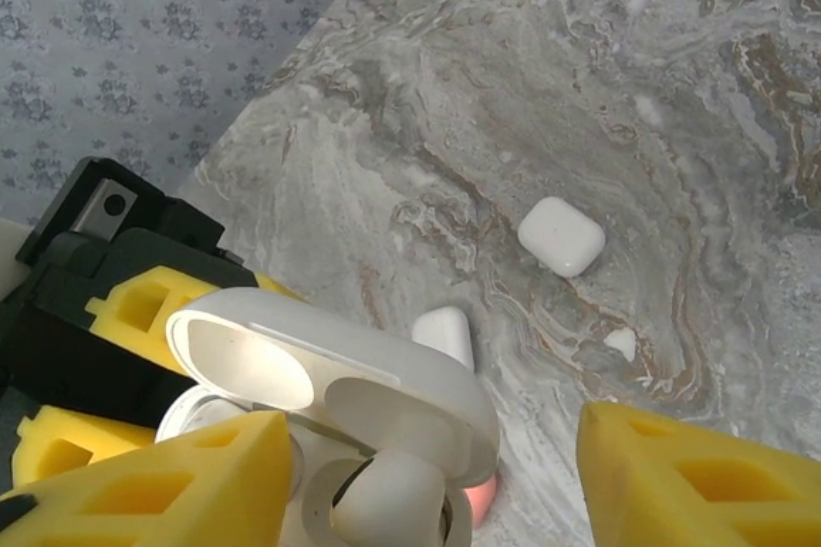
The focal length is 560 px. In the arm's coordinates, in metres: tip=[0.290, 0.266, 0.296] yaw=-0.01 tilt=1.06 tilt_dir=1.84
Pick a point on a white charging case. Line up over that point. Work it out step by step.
White charging case: pixel (362, 391)
Where the gripper would land: (444, 436)
Offset right in the picture ≈ -0.011 m
Offset up in the picture ≈ 0.007 m
Picture right, in the arm's axes = (cos(yaw), sin(yaw)) = (cos(-0.01), sin(-0.01)) = (1.000, -0.010)
Picture up, in the arm's axes = (-sin(yaw), cos(yaw)) = (0.010, 1.000)
Move = offset right * picture right + offset up * picture up = -0.011 * (1.000, -0.010) + 0.007 * (0.010, 1.000) = (-0.011, 0.007) m
Goal = tip + move = (0.290, 0.266) + (-0.011, 0.007) = (0.279, 0.273) m
Distance to move = sqrt((-0.011)^2 + 0.007^2) = 0.013 m
Lined up to begin with (within 0.02 m)? 0.013 < 0.02, so yes
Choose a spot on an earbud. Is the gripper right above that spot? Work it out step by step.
Earbud: pixel (388, 512)
Where the gripper would land: (444, 436)
Offset right in the picture ≈ -0.012 m
Offset up in the picture ≈ -0.012 m
Picture right, in the arm's axes = (cos(yaw), sin(yaw)) = (cos(-0.01), sin(-0.01)) = (1.000, -0.010)
Picture up, in the arm's axes = (-sin(yaw), cos(yaw)) = (0.010, 1.000)
Move = offset right * picture right + offset up * picture up = -0.012 * (1.000, -0.010) + (-0.012) * (0.010, 1.000) = (-0.012, -0.012) m
Goal = tip + move = (0.290, 0.266) + (-0.012, -0.012) = (0.278, 0.254) m
Distance to move = sqrt((-0.012)^2 + (-0.012)^2) = 0.017 m
Lined up (within 0.02 m)? 0.017 < 0.02, so yes
